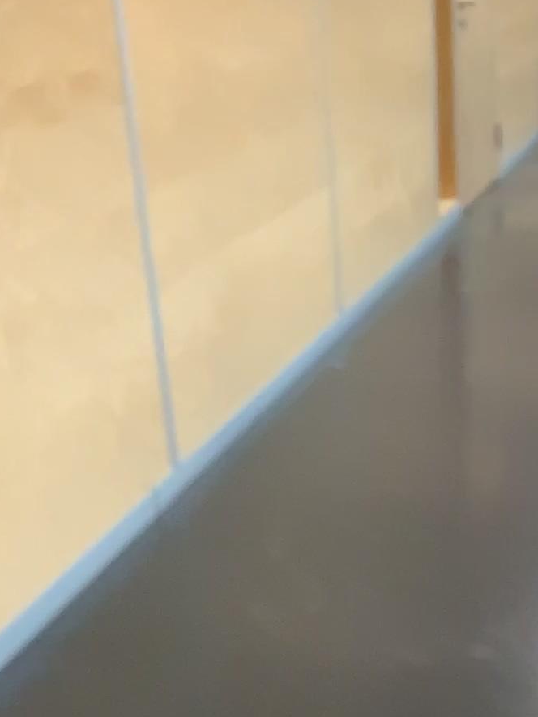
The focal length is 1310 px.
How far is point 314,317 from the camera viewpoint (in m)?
4.75

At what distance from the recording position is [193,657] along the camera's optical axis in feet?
9.19

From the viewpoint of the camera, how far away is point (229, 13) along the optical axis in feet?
12.8

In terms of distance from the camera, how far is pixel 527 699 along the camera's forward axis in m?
2.50

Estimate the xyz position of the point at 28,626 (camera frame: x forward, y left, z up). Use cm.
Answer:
(288, 54, -60)

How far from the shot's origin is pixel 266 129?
4.19 metres

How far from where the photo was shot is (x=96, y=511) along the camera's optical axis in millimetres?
3174

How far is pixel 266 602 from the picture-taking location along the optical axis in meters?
3.02

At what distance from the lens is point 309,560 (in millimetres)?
3215

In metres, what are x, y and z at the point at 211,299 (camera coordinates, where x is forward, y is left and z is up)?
(3.84, 0.17, 0.17)

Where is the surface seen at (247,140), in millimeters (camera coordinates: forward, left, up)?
(4055, 65, 655)

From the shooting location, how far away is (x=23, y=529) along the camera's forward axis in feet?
9.38
